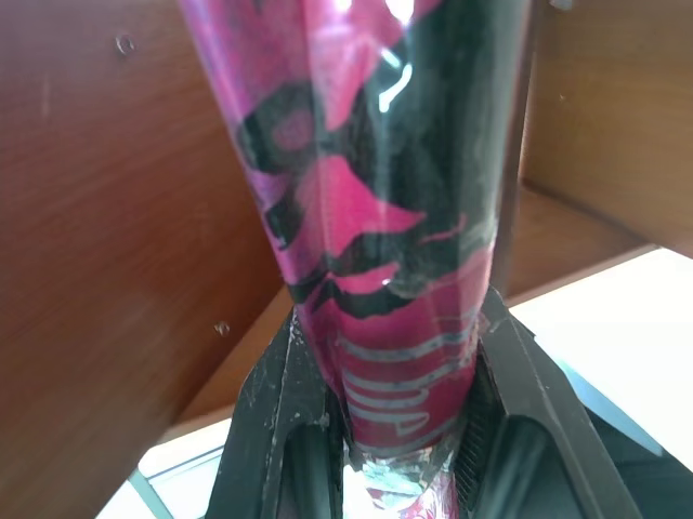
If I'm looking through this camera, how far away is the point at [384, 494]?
7.3 centimeters.
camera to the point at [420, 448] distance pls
6.6 centimeters.
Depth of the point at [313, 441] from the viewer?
6.0 centimeters.
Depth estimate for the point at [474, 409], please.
6.5 centimeters.
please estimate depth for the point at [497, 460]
6.1 centimeters.
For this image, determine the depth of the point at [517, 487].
6.1 centimeters.
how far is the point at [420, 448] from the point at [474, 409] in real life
1.0 centimeters.
